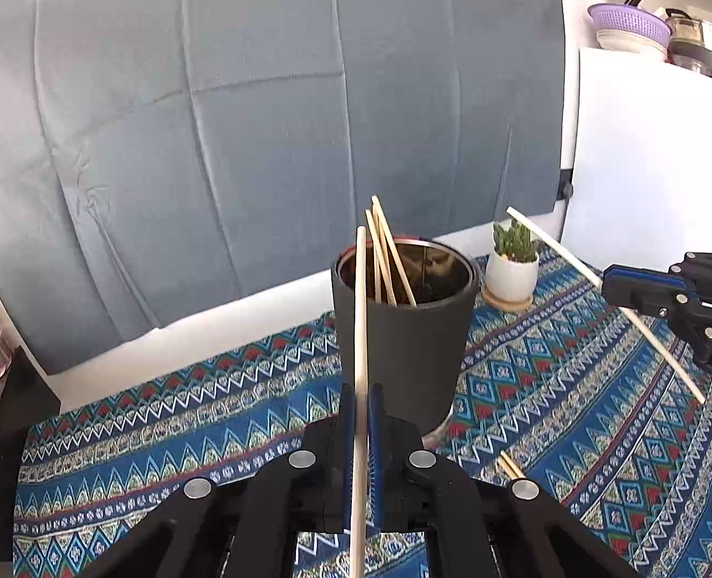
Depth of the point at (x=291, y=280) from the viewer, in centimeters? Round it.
52 cm.
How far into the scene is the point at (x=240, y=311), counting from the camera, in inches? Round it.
20 in.
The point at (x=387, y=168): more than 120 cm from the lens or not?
No.
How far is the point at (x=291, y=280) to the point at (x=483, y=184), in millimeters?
418 mm.
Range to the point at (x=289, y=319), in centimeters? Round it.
55 cm.
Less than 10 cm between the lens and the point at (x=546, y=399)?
No.
